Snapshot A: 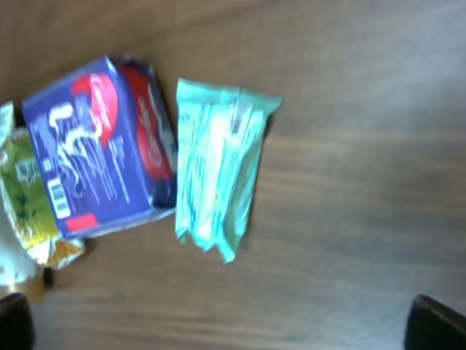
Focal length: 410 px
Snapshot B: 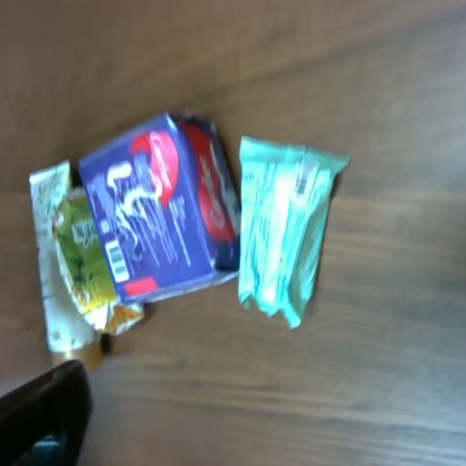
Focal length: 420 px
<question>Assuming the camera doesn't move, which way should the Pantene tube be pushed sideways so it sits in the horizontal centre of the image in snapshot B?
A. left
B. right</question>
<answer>B. right</answer>
